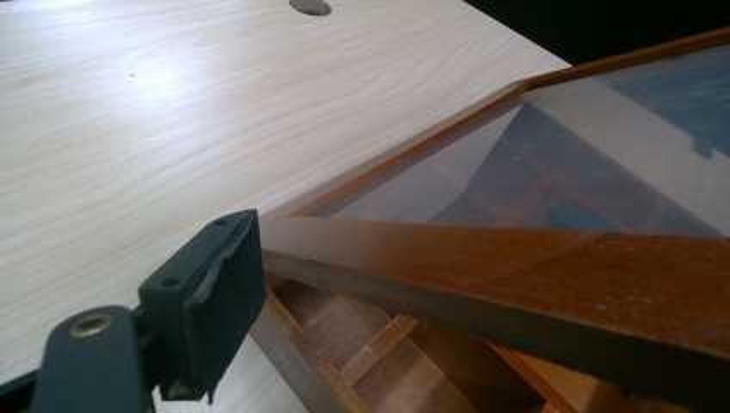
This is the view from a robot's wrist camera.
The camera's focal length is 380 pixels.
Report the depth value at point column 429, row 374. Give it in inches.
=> Roughly 7.6 in from the viewpoint.
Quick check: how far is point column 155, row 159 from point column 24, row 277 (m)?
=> Just about 0.095 m.
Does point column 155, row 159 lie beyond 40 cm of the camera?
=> no
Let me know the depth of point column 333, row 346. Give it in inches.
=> Depth: 7.5 in.
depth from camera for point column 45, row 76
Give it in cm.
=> The depth is 26.7 cm.
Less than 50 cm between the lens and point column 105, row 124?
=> yes
